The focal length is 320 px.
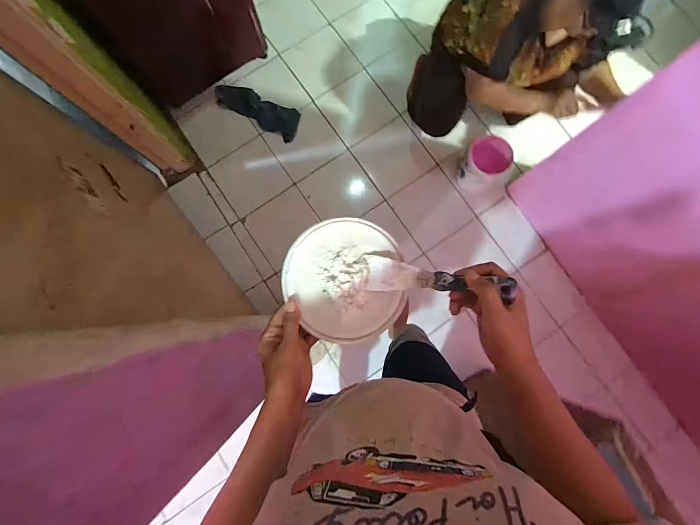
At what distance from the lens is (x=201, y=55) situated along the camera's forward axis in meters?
1.372

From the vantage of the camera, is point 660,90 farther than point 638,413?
No

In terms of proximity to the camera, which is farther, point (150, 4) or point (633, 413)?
point (633, 413)

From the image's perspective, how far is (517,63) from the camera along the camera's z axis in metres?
1.092

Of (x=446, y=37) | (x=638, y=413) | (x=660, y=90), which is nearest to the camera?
(x=660, y=90)

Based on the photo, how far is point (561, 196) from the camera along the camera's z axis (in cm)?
130.4

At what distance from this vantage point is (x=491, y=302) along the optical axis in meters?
0.381

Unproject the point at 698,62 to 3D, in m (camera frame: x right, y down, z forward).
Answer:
(0.803, -0.460, 0.742)

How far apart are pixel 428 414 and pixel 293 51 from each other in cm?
185.9

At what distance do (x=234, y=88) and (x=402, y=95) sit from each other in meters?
0.825

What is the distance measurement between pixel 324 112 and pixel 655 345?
1.795 metres

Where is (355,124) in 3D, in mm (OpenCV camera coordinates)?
(25, -674, 1574)

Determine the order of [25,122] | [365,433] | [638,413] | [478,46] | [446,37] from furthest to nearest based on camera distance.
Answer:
1. [638,413]
2. [446,37]
3. [478,46]
4. [25,122]
5. [365,433]

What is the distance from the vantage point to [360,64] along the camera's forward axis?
1.577m

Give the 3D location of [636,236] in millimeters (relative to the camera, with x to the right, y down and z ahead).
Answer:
(999, -91, 1123)

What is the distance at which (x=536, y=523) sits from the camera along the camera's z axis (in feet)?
0.836

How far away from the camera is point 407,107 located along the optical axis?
1.570 m

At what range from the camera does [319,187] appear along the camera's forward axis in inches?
59.82

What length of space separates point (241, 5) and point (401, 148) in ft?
2.949

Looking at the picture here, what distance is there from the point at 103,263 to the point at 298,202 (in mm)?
872

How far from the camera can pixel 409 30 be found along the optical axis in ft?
5.119

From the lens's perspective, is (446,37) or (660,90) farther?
(446,37)

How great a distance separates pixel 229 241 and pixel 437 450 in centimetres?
134.7
